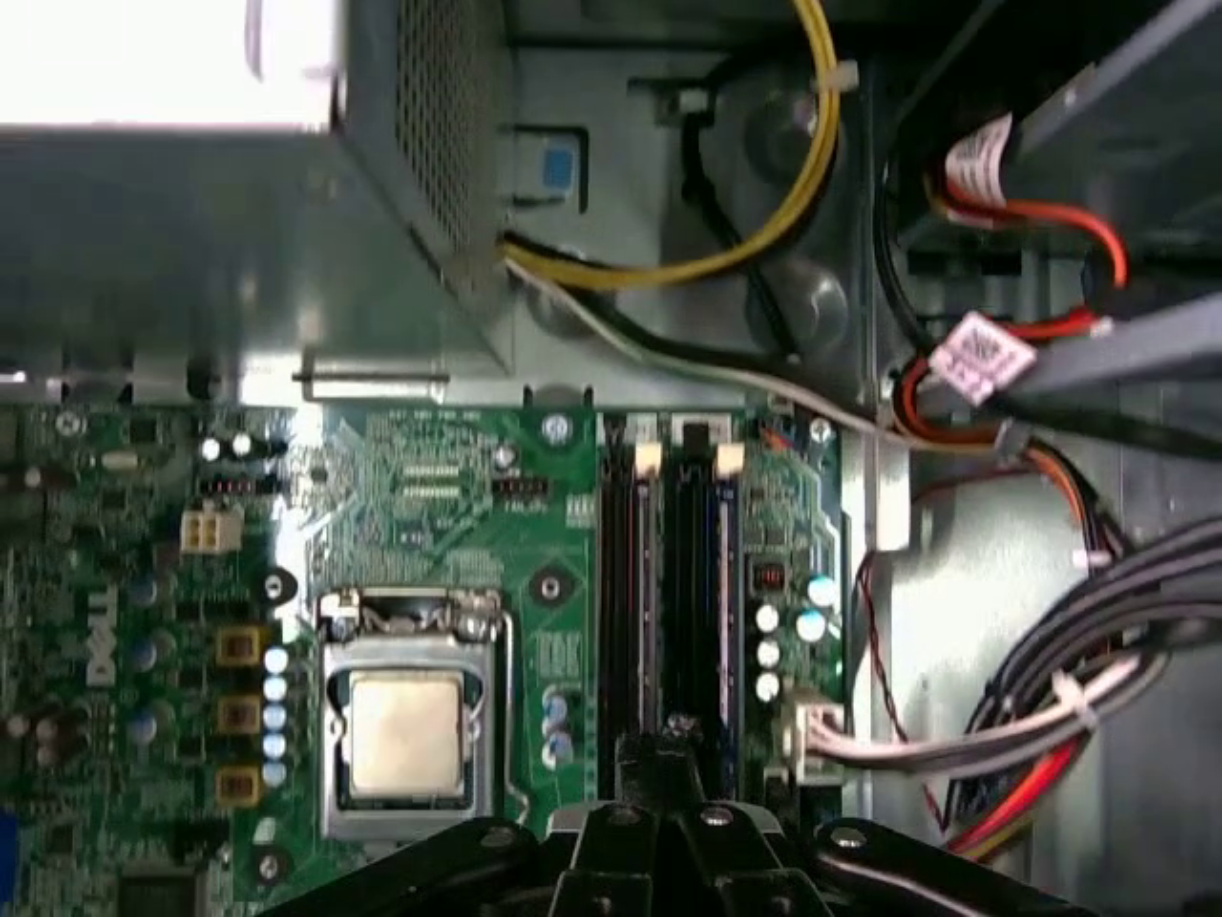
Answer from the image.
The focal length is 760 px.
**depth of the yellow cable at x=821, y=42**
~14.7 centimetres

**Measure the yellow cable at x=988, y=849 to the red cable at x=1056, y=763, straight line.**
~2.3 centimetres

